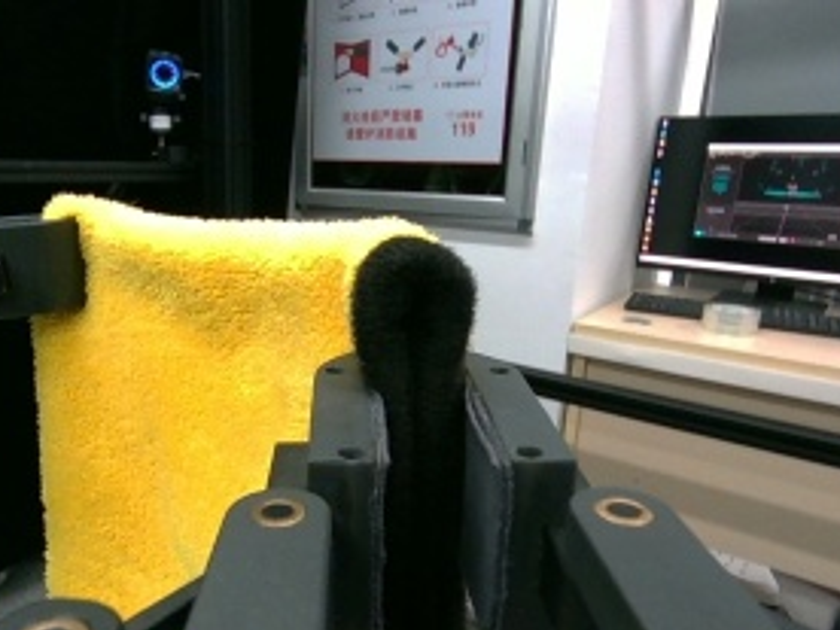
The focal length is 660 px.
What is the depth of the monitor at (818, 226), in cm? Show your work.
Physical span ~ 35.5 cm
Opposite edges: (818, 117), (818, 287)
Span in the image = 287 - 117 = 170 px
Distance from the camera = focal length * physical span / span in the image = 660 * 35.5 / 170 = 137.8 cm
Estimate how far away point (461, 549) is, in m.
0.09
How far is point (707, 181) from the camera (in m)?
1.51
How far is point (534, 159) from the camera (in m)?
1.32
